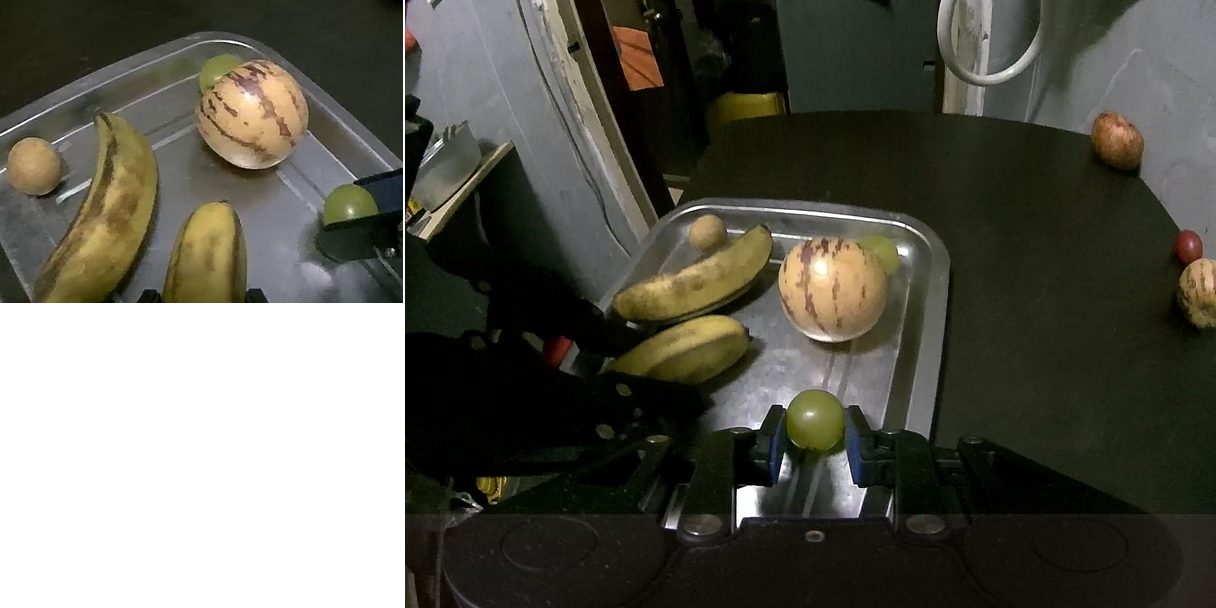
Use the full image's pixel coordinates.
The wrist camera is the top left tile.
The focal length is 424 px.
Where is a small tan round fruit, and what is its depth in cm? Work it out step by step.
Location: (35, 166)
Opposite edges: (26, 193), (44, 139)
Apparent span = √((44 - 26)² + (193 - 139)²) = 57 px
True span ≈ 2.6 cm
Depth = focal length × true span / apparent span = 424 × 2.6 / 57 = 19.3 cm
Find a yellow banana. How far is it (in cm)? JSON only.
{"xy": [206, 259], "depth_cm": 14.6}
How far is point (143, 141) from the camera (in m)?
0.198
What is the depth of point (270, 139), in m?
0.184
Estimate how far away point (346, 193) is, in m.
0.184
